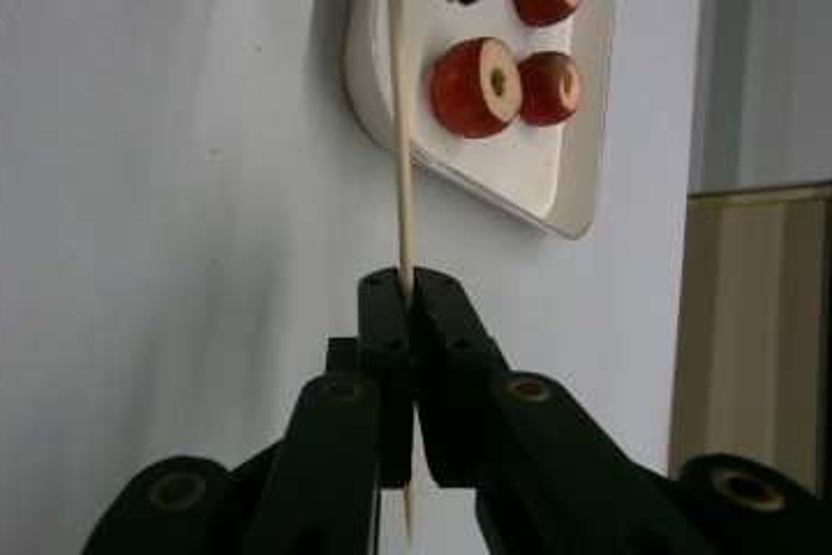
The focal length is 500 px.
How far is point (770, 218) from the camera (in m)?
1.193
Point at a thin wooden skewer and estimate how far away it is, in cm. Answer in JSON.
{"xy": [407, 280], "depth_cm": 9.6}
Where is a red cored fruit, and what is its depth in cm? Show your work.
Location: (477, 95)
Edge pixels: (466, 42), (483, 138)
Size in pixels = sqrt((483 - 466)^2 + (138 - 42)^2) = 97 px
Actual size: about 3.0 cm
Distance from the camera = focal length * actual size / size in pixels = 500 * 3.0 / 97 = 15.5 cm
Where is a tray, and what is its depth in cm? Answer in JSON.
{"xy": [528, 167], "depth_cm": 21.3}
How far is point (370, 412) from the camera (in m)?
0.063
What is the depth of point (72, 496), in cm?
9.5
